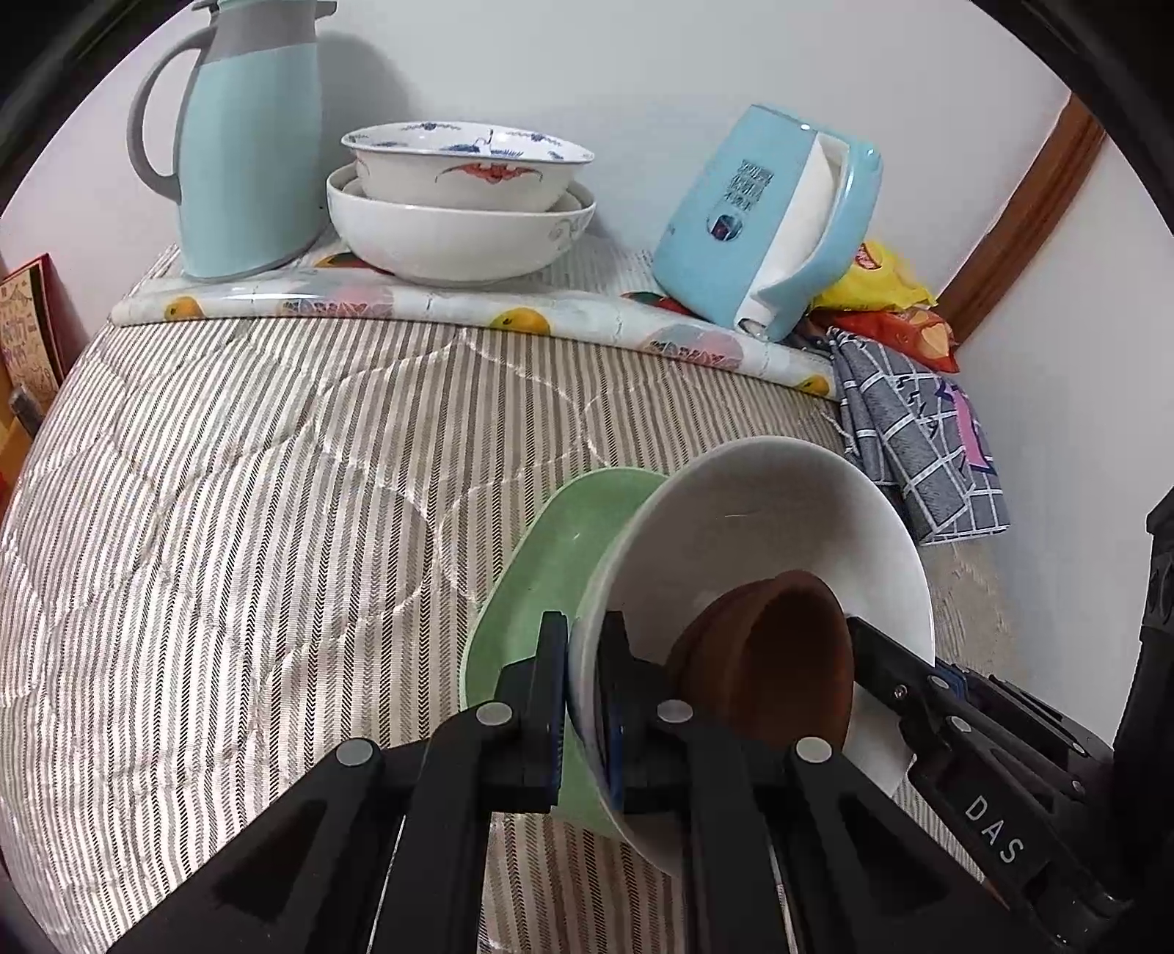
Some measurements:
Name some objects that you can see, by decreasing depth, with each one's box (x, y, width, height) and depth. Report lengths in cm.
1. yellow snack bag: [812, 239, 124, 73]; 35.5 cm
2. red snack bag: [811, 307, 148, 67]; 34.2 cm
3. gray checkered bag: [829, 331, 181, 213]; 28.1 cm
4. light blue electric kettle: [653, 105, 229, 237]; 25.0 cm
5. green plate: [460, 468, 206, 370]; 17.1 cm
6. brown cup: [667, 570, 187, 179]; 12.7 cm

